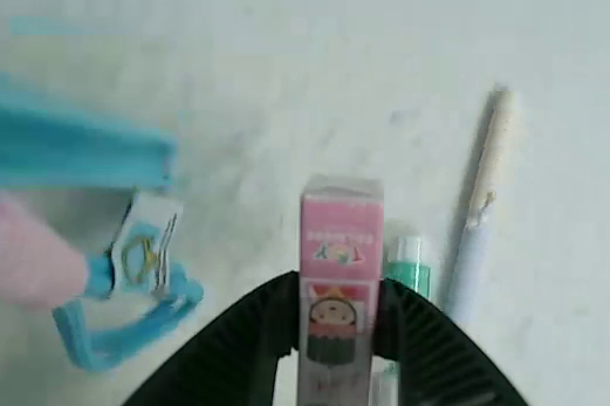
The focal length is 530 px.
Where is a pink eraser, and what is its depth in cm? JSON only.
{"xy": [342, 234], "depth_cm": 12.1}
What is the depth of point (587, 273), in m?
0.269
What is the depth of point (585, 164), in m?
0.288
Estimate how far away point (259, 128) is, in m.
0.273
